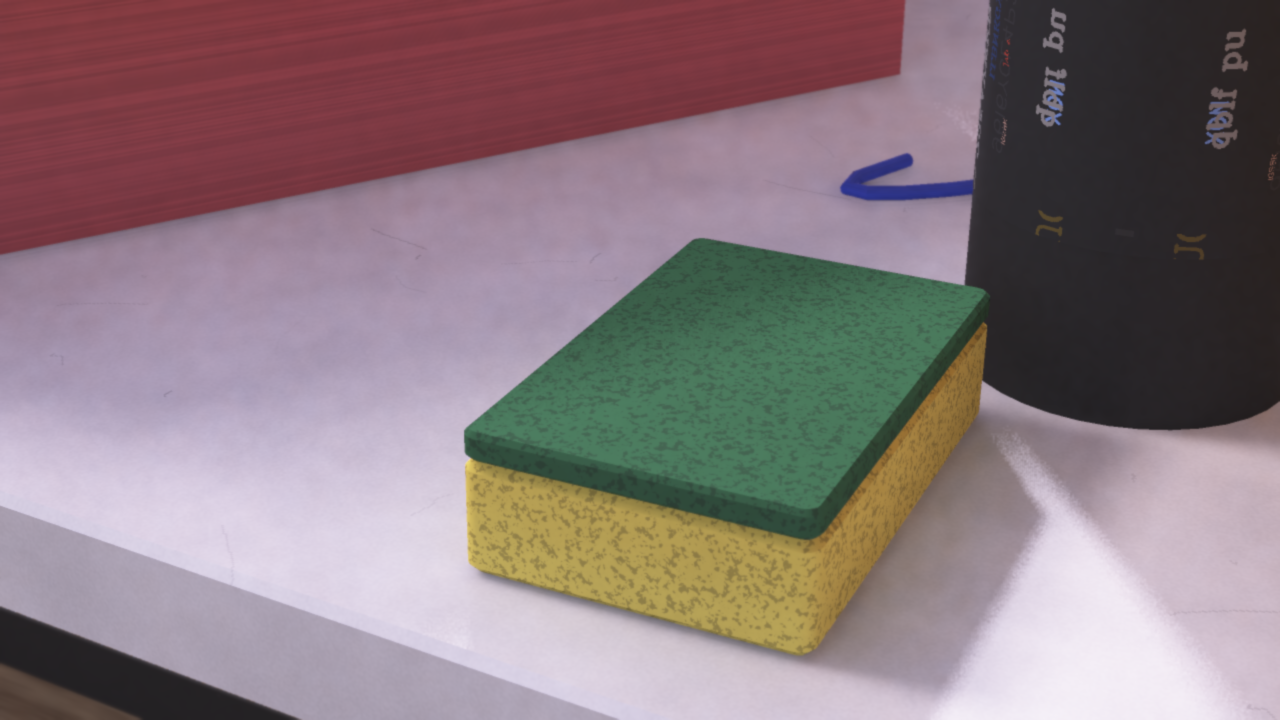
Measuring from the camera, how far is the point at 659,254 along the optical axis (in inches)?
19.96

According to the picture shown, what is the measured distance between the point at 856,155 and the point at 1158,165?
0.626 ft

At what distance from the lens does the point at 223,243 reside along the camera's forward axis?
0.511m

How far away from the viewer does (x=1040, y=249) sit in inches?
16.31

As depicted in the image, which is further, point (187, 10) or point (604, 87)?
point (604, 87)

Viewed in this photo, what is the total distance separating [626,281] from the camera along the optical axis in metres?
0.491

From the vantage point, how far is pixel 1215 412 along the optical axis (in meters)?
0.420

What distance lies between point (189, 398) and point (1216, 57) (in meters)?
0.229

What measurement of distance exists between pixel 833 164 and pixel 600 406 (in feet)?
0.759

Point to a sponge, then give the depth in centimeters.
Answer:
(729,441), 34.8 centimeters

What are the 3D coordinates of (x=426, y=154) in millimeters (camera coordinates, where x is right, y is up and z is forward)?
(-62, 59, 560)

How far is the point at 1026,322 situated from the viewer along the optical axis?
1.388 ft

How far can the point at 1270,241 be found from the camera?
1.331 feet

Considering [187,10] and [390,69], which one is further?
[390,69]

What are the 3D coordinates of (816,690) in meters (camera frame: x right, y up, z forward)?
(0.030, -0.056, 0.331)

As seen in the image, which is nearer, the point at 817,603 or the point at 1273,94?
the point at 817,603

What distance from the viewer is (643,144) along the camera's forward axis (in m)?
0.586

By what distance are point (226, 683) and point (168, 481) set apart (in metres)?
0.046
